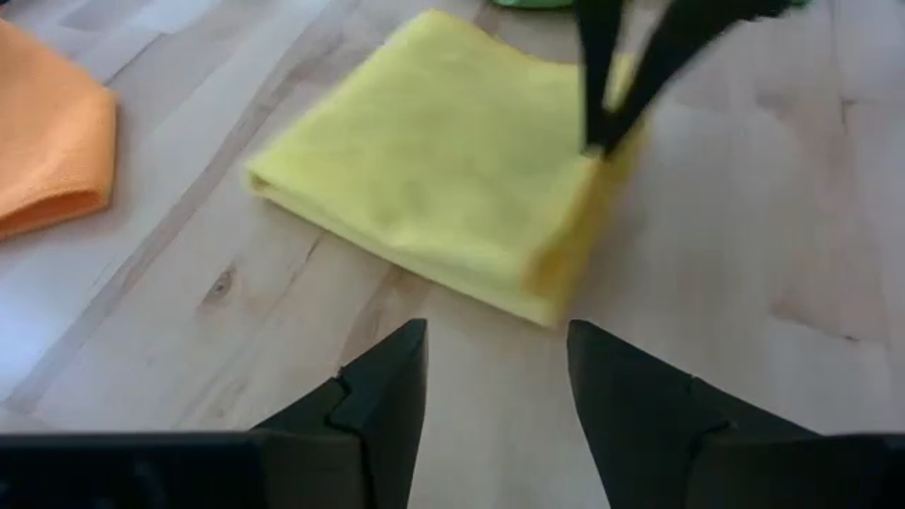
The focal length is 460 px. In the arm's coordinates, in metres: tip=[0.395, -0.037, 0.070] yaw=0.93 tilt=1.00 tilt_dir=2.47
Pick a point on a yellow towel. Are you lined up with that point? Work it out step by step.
Yellow towel: at (431, 164)
Spot straight below the gripper: (478, 423)
Error right in the image ≈ -0.021 m
Error up in the image ≈ 0.112 m
Image right, in the arm's axes = (cos(yaw), sin(yaw)) = (cos(0.93), sin(0.93)) = (0.598, 0.802)
Image up, in the arm's axes = (-sin(yaw), cos(yaw)) = (-0.802, 0.598)
Move = error right · image right + error up · image up = -0.021 · (0.598, 0.802) + 0.112 · (-0.802, 0.598) = (-0.102, 0.050) m
New position = tip + move = (0.395, -0.037) + (-0.102, 0.050) = (0.293, 0.013) m
Length of the move = √((-0.102)² + 0.050²) = 0.114 m
Lined up (within 0.02 m)? 0.114 ≥ 0.02, so no
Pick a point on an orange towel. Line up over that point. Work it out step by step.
Orange towel: at (58, 106)
Spot straight below the gripper: (478, 423)
Error right in the image ≈ -0.217 m
Error up in the image ≈ 0.155 m
Image right, in the arm's axes = (cos(yaw), sin(yaw)) = (cos(0.93), sin(0.93)) = (0.598, 0.802)
Image up, in the arm's axes = (-sin(yaw), cos(yaw)) = (-0.802, 0.598)
Move = error right · image right + error up · image up = -0.217 · (0.598, 0.802) + 0.155 · (-0.802, 0.598) = (-0.254, -0.081) m
New position = tip + move = (0.395, -0.037) + (-0.254, -0.081) = (0.141, -0.118) m
Length of the move = √((-0.254)² + (-0.081)²) = 0.267 m
Already lined up (within 0.02 m)? 0.267 ≥ 0.02, so no
